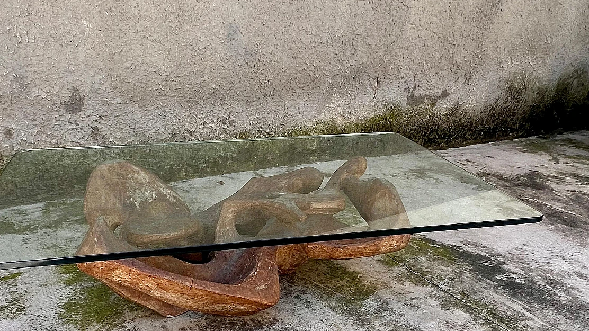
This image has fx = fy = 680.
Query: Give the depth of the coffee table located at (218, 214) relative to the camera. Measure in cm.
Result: Around 153.4 cm.
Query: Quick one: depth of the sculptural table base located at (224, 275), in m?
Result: Around 1.640 m.
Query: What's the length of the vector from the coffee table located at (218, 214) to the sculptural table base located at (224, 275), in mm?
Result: Around 177 mm.
